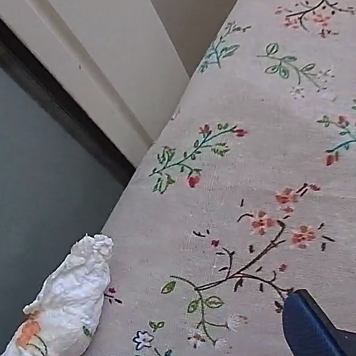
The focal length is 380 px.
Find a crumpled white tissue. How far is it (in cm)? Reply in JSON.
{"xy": [54, 326], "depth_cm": 15.5}
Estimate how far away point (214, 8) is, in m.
0.454
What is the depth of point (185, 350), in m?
0.153
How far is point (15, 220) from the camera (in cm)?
18.9
